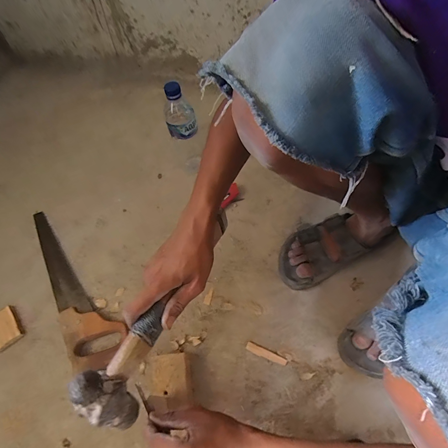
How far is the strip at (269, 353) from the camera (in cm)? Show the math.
Endpoints: (246, 345), (287, 363)
Actual size ≈ 8.1 cm
Size in the image = √((287 − 246)² + (363 − 345)²) = 45 px
Focal length ≈ 270 px
Distance = focal length × actual size ÷ size in the image = 270 × 8.1 ÷ 45 = 48.6 cm
